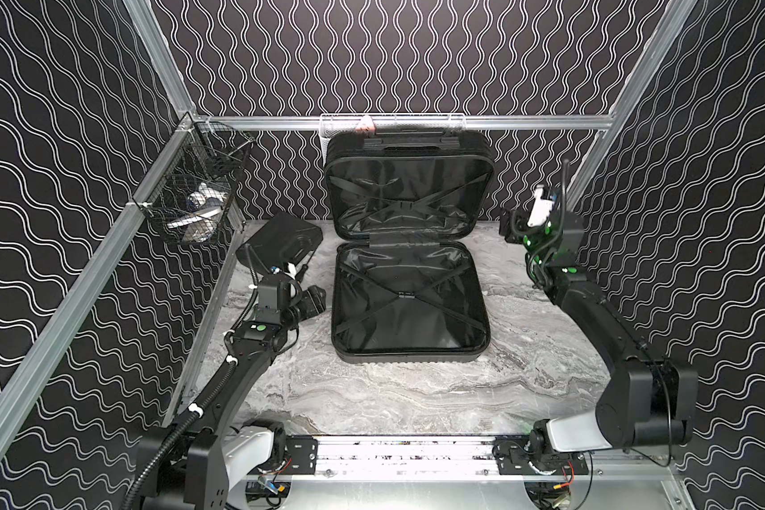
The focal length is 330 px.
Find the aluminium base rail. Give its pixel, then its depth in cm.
(449, 458), 76.9 cm
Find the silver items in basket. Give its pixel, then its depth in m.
(200, 221), 0.749 m
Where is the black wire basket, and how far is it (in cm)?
(187, 198), 85.5 cm
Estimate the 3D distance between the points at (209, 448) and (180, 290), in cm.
63.5
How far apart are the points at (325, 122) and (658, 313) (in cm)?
97.3
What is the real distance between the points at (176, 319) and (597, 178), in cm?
130.8
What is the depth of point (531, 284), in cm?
105.8
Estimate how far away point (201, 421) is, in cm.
43.4
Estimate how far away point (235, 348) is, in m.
0.560
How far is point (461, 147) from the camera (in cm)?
75.1
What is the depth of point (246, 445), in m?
0.565
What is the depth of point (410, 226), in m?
1.056
